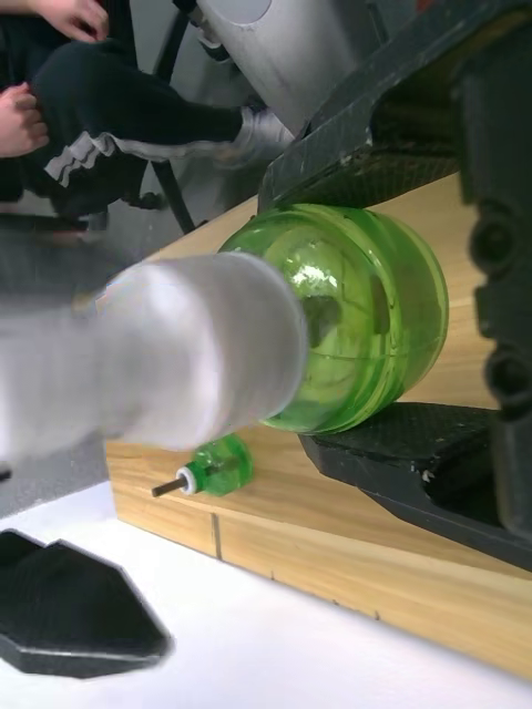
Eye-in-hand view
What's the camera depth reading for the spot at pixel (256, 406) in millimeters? around 64 millimetres
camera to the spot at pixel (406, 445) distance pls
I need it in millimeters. around 68 millimetres
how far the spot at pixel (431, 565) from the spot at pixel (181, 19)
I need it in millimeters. around 1139 millimetres
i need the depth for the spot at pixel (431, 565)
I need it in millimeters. around 256 millimetres
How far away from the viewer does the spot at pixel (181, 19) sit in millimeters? around 944 millimetres
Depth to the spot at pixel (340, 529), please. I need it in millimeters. around 303 millimetres
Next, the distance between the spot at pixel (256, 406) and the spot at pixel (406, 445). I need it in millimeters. around 24 millimetres
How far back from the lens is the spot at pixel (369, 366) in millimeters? around 71 millimetres
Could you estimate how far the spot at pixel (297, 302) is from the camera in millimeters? around 66 millimetres
